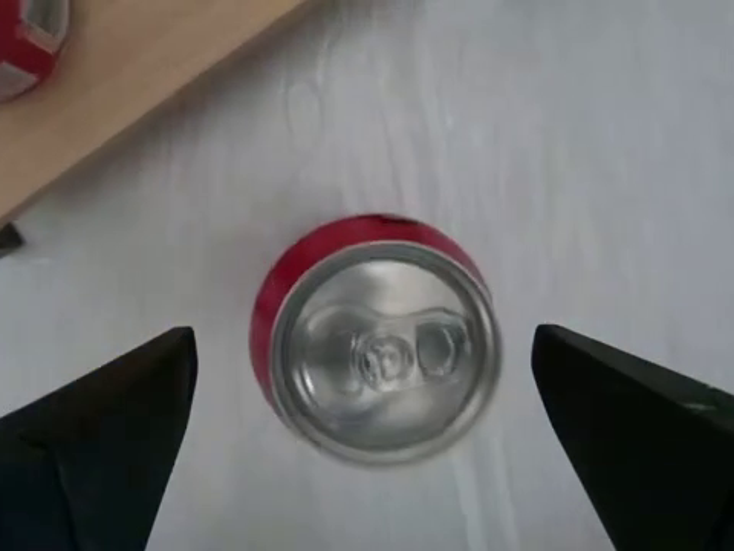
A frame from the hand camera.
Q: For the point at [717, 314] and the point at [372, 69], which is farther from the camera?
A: The point at [717, 314] is the farther one.
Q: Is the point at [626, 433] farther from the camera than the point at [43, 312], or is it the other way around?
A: The point at [43, 312] is more distant.
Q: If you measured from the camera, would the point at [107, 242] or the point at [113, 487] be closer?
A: The point at [113, 487] sits closer.
